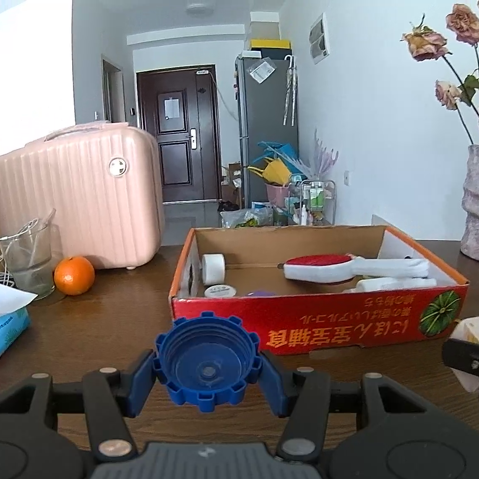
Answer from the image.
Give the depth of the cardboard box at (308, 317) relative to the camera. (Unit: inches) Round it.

The cardboard box at (308, 317) sits about 11 in away.

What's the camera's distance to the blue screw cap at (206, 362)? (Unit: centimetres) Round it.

That's 14 cm.

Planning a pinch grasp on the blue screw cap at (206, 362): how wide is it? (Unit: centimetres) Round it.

My estimate is 5 cm.

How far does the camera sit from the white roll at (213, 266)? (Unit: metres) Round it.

Somewhere near 0.43 m.

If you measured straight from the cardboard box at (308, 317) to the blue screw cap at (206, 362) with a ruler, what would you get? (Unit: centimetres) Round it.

Roughly 16 cm in a straight line.

